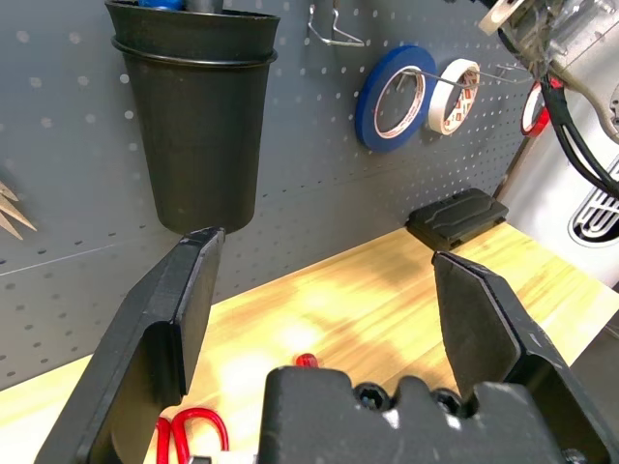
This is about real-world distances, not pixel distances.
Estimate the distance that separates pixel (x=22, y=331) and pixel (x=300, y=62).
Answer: I get 30.8 cm.
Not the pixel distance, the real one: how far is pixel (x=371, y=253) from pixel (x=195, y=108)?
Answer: It's about 43.3 cm.
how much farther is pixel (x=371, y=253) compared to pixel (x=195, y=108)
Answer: It's 39.6 cm farther away.
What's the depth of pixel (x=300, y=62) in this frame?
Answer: I'd say 32.3 cm.
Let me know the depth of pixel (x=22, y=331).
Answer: Pixel (x=22, y=331) sits about 29.6 cm away.
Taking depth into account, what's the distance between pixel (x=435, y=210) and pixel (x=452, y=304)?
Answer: I'd say 54.3 cm.
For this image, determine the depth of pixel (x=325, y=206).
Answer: Depth: 44.9 cm.
